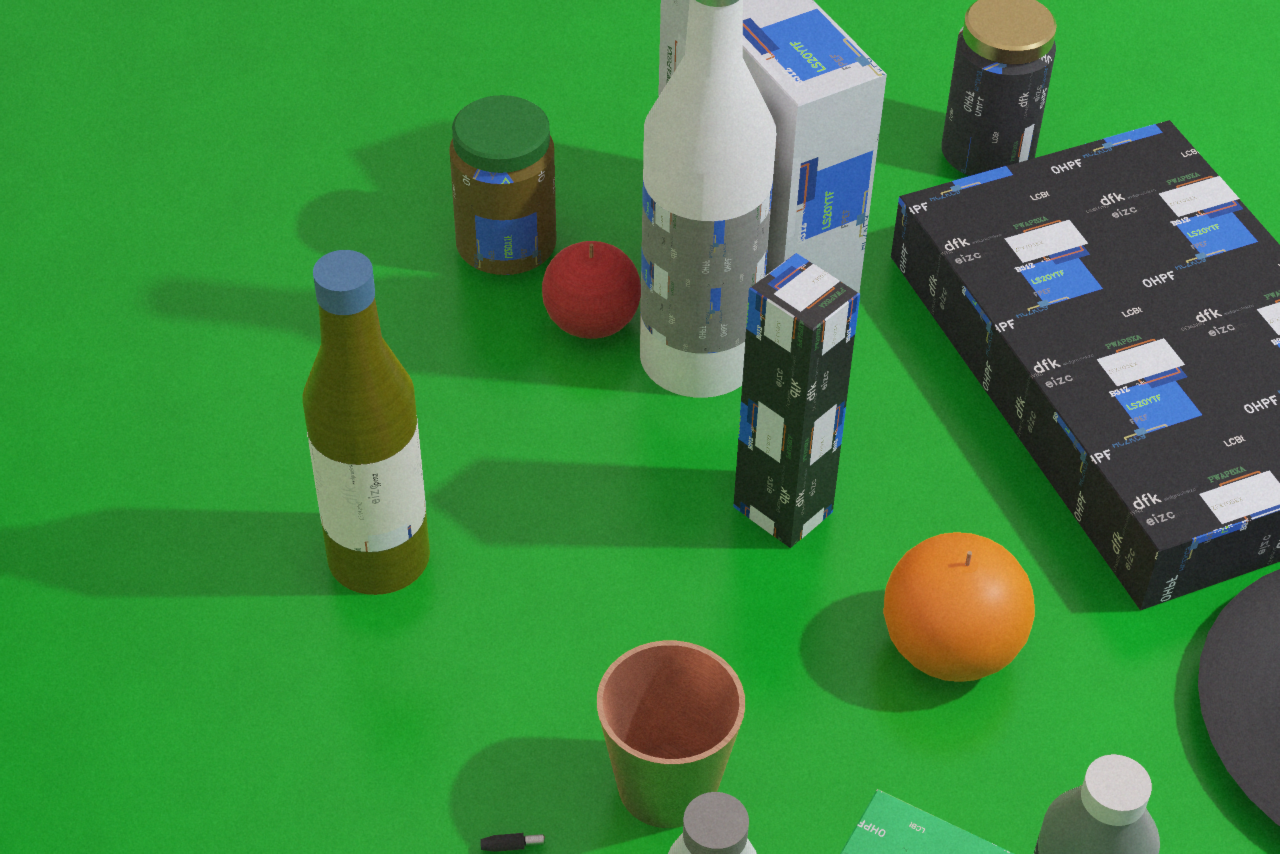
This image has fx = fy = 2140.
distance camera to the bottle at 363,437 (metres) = 1.1
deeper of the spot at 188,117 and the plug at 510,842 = spot at 188,117
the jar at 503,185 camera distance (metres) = 1.3
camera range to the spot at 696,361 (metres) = 1.3
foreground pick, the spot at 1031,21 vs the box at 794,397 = box at 794,397
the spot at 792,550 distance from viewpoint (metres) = 1.3
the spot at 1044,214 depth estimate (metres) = 1.4
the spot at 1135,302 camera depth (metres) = 1.3
